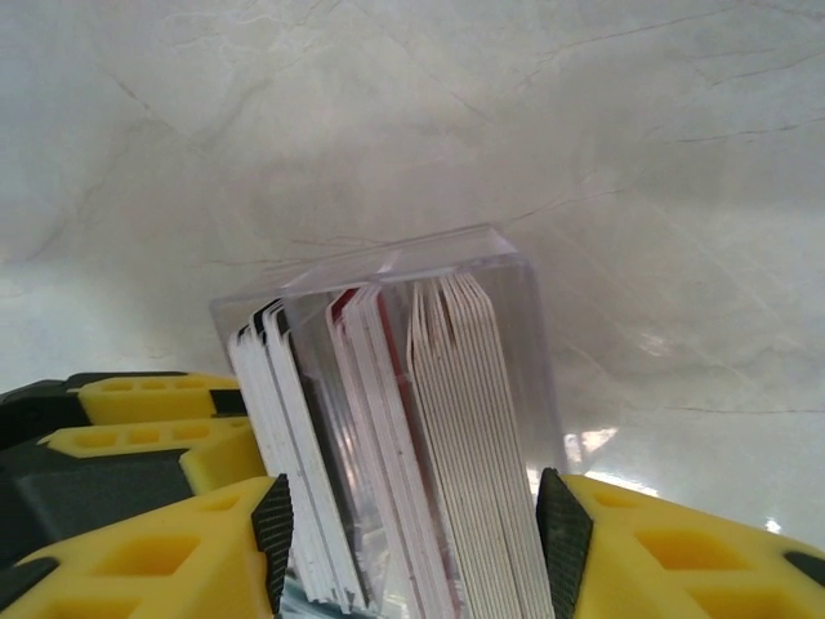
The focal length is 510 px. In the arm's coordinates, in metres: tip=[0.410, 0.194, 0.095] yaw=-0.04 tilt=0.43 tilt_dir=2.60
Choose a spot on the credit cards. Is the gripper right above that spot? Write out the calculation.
Credit cards: pixel (445, 413)
Spot straight below the gripper: (447, 451)
Error right in the image ≈ -0.001 m
Error up in the image ≈ 0.008 m
Image right, in the arm's axes = (cos(yaw), sin(yaw)) = (cos(-0.04), sin(-0.04)) = (0.999, -0.040)
Image up, in the arm's axes = (-sin(yaw), cos(yaw)) = (0.040, 0.999)
Move = error right × image right + error up × image up = -0.001 × (0.999, -0.040) + 0.008 × (0.040, 0.999) = (-0.001, 0.008) m
Target = tip + move = (0.410, 0.194) + (-0.001, 0.008) = (0.409, 0.202) m
Length of the move = √((-0.001)² + 0.008²) = 0.008 m
Lined up (within 0.02 m)? 0.008 < 0.02, so yes
